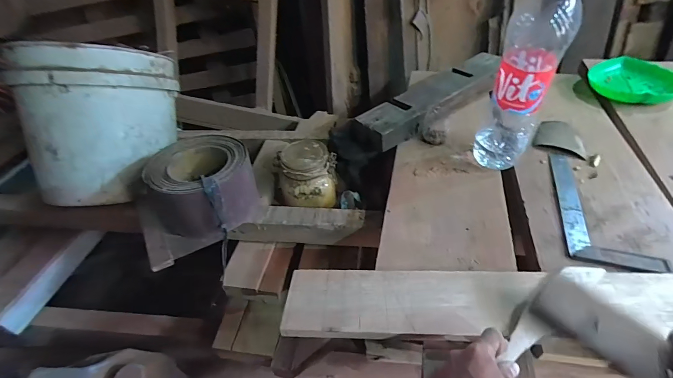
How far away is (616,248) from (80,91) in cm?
87.1

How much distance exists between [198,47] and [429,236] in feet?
3.799

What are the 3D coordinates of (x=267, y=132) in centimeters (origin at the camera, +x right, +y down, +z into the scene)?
(-16.8, -13.7, 80.1)

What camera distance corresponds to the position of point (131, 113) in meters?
0.613

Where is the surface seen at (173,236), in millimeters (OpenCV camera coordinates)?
(-286, 84, 577)

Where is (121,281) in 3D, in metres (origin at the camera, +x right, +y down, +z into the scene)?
(-0.696, 0.299, 1.062)

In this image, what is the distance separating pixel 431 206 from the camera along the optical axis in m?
0.544

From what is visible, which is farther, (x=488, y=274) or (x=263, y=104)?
(x=263, y=104)

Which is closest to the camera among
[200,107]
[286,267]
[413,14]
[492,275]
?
[492,275]

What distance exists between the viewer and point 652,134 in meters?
0.635

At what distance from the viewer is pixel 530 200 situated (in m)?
0.537

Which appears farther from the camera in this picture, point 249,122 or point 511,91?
point 249,122

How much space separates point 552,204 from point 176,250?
62.1 cm

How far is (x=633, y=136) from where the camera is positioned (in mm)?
638

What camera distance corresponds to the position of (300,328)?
0.392m

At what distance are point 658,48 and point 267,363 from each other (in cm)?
138.3

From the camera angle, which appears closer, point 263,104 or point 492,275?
point 492,275

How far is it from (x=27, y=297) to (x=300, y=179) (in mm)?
599

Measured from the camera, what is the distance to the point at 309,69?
114.9cm

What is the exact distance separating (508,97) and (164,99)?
64.2cm

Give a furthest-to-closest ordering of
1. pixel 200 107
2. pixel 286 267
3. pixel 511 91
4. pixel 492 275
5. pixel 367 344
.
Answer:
pixel 200 107 > pixel 286 267 > pixel 367 344 > pixel 511 91 > pixel 492 275

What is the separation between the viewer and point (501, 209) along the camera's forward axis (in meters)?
0.539

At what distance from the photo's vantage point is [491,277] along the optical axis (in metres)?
0.415
